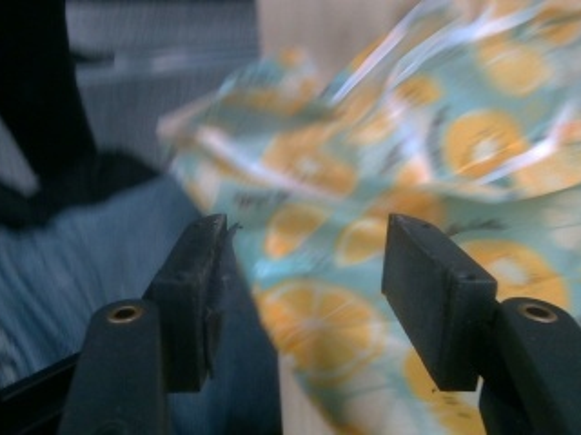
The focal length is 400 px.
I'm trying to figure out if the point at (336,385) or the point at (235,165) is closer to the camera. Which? The point at (336,385)
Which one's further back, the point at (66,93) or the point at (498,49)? The point at (66,93)
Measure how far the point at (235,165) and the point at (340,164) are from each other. 4.7 centimetres
